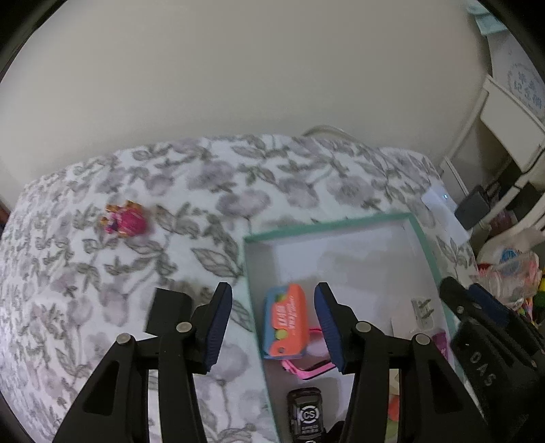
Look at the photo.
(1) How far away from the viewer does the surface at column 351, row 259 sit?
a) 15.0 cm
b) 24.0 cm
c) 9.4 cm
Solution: b
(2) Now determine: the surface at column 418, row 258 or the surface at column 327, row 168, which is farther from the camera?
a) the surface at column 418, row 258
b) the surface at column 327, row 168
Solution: b
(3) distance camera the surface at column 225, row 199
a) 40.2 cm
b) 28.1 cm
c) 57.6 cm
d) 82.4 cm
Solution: b
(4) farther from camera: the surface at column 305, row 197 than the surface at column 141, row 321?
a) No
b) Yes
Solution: b
